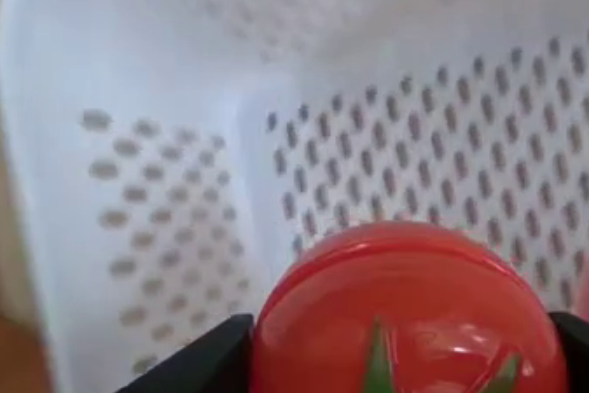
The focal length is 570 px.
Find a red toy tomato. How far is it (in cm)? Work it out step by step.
Position in the image: (409, 379)
Edges: (251, 381), (566, 368)
Span in the image = sqrt((566 - 251)^2 + (381 - 368)^2) = 315 px
Real span ≈ 5.0 cm
Depth = focal length * real span / span in the image = 570 * 5.0 / 315 = 9.0 cm
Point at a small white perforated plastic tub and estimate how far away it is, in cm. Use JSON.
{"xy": [561, 89], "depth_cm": 16.1}
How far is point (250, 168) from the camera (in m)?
0.18
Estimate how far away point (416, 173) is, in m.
0.17
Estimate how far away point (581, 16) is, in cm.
15.6
